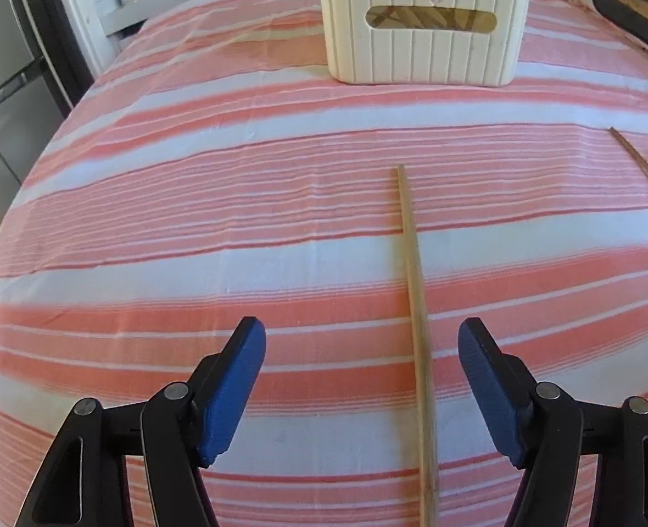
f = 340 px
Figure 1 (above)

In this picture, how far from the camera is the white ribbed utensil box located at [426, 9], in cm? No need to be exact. 18 centimetres
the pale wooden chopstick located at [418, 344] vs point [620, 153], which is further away Point [620, 153]
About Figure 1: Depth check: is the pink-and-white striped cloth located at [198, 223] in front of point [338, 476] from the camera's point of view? No
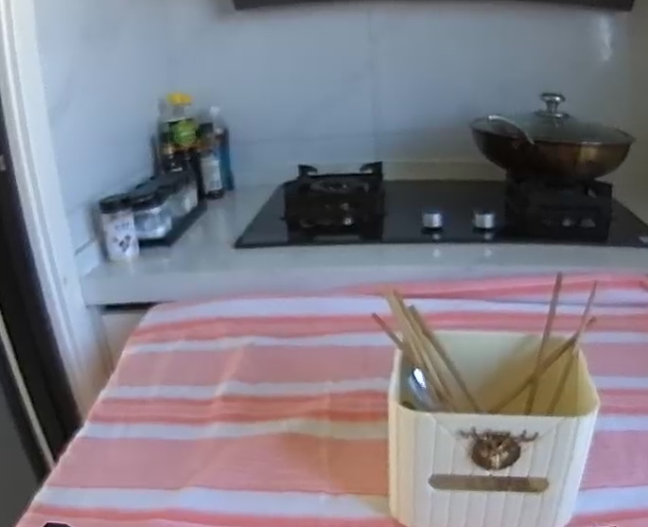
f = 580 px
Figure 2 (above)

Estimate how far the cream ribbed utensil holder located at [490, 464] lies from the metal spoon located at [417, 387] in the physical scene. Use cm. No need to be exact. 10 centimetres
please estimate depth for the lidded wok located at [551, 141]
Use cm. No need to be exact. 93 centimetres
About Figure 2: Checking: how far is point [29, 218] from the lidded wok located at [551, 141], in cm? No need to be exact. 85 centimetres
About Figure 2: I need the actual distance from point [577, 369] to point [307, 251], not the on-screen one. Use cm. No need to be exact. 55 centimetres
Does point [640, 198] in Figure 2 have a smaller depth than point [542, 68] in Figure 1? No
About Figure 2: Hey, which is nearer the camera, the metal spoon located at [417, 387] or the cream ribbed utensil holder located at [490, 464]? The cream ribbed utensil holder
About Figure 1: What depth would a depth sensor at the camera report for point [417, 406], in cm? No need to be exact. 12 centimetres
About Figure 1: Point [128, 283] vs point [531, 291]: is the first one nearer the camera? No
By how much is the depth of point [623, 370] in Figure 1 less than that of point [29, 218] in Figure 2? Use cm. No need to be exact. 72 centimetres
